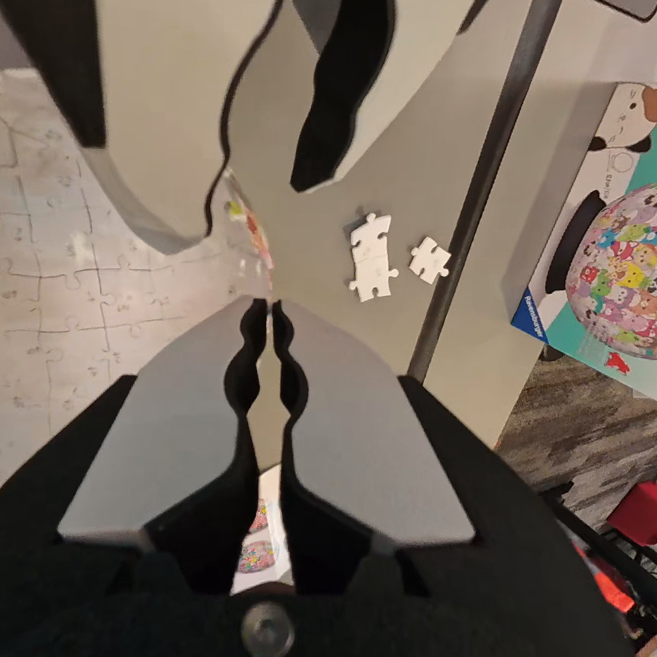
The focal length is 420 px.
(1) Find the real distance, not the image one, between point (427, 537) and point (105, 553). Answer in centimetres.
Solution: My estimate is 4.7cm.
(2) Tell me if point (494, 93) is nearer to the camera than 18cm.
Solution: no
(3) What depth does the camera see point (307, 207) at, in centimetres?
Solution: Around 24.4cm.
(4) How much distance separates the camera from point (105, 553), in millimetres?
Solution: It's roughly 56mm from the lens.
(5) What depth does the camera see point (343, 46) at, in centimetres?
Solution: Its depth is about 9.4cm.
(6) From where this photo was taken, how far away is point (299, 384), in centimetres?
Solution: 9.3cm or so.
